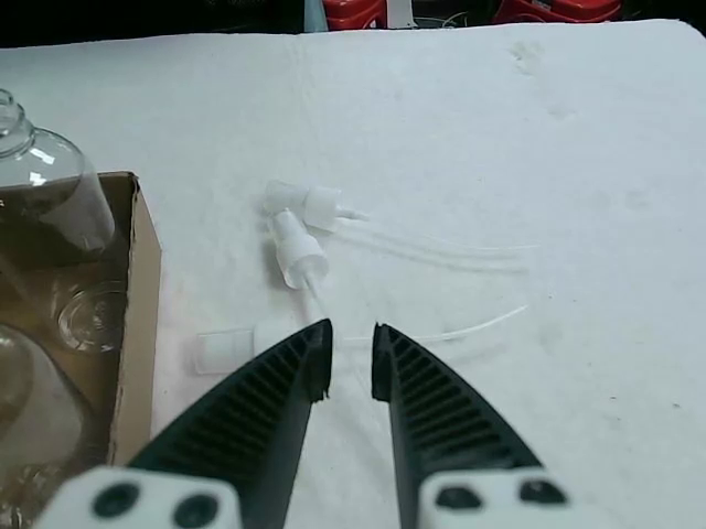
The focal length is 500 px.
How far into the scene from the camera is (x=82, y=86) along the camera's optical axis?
34.4 cm

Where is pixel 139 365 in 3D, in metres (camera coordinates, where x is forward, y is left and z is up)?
(0.186, 0.083, -0.037)

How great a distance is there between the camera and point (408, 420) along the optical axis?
9.9cm

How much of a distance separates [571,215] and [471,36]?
0.694 ft

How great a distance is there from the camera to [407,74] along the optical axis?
0.381 metres

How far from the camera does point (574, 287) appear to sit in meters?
0.261

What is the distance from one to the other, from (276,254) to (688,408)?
0.207 meters

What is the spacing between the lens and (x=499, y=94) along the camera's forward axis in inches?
14.68

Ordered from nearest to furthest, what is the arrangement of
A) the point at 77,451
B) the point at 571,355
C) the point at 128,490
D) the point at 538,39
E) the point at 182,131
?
the point at 128,490 < the point at 77,451 < the point at 571,355 < the point at 182,131 < the point at 538,39

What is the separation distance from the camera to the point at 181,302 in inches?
9.35

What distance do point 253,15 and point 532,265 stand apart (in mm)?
436

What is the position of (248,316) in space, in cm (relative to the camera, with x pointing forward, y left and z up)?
(23.5, 5.4, -2.5)

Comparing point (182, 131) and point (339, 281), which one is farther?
point (182, 131)

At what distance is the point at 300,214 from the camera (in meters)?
0.266

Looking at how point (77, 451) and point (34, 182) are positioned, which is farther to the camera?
point (77, 451)

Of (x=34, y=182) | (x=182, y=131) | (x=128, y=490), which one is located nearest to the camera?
(x=128, y=490)

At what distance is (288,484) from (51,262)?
0.589 feet

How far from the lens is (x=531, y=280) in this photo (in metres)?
0.262

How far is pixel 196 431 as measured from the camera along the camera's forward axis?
92mm

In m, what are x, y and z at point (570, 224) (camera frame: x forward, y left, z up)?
(0.291, -0.122, 0.024)

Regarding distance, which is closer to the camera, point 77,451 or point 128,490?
point 128,490

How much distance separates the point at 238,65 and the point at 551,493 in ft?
1.214

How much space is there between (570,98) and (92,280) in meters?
0.344
